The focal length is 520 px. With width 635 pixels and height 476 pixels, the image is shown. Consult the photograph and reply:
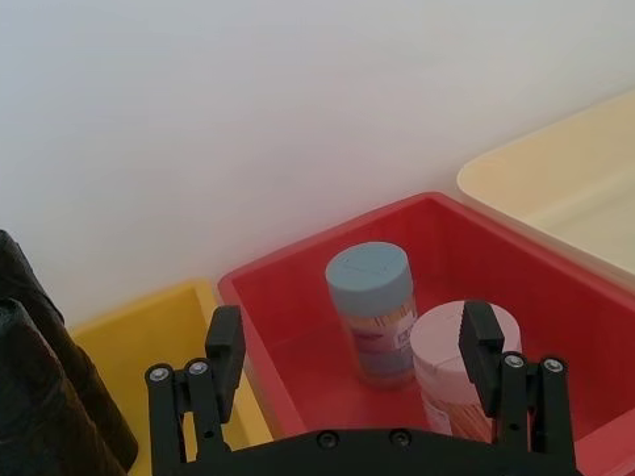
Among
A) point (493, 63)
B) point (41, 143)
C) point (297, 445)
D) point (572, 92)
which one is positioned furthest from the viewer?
point (572, 92)

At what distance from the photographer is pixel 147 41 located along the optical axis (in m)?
0.33

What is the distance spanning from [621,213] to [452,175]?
146 mm

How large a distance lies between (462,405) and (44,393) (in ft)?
0.55

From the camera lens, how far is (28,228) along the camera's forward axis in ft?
1.08

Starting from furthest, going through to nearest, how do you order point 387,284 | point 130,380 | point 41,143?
point 130,380
point 41,143
point 387,284

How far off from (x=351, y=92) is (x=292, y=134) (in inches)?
2.26

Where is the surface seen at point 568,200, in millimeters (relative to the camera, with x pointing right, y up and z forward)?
(229, 34, 461)

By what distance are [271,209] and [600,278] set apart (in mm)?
230

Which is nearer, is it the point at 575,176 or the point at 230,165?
the point at 230,165

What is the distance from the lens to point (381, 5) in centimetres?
38.6

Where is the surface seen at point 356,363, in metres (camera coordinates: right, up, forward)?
(0.026, -0.081, 0.329)

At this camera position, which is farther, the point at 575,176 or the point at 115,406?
the point at 575,176

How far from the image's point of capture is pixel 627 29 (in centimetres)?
49.5

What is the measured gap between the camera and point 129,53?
326 millimetres

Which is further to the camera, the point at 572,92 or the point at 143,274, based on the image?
the point at 572,92

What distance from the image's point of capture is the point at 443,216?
38.5 cm

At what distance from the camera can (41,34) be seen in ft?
1.00

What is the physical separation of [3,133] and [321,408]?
0.826ft

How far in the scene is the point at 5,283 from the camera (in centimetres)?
25.7

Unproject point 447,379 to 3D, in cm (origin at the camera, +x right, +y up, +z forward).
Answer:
(5.7, -6.2, 22.1)

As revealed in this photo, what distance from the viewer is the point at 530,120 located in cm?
47.9
